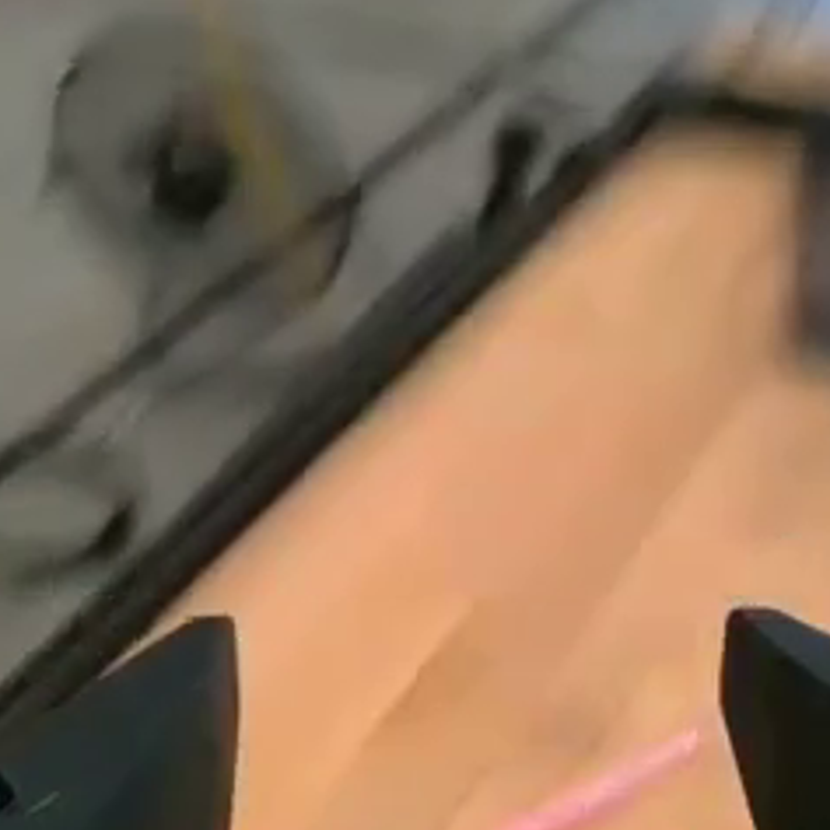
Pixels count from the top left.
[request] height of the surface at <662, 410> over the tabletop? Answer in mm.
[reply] Roughly 0 mm.
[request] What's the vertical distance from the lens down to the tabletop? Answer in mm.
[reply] Roughly 368 mm.
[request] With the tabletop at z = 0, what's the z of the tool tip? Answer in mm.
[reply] Roughly 279 mm.
